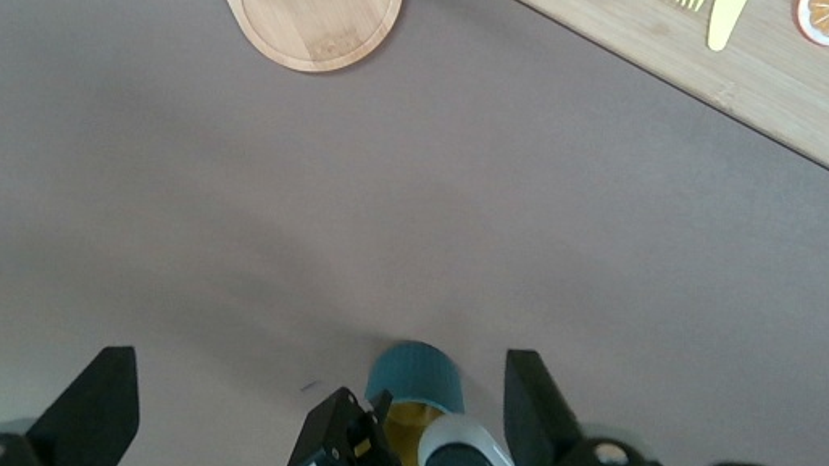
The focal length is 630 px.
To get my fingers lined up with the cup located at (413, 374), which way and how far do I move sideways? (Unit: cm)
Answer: right by 4.9 cm
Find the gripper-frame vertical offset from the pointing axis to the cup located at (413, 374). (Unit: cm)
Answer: down by 13.1 cm
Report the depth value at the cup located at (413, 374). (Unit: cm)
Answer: about 46.2 cm
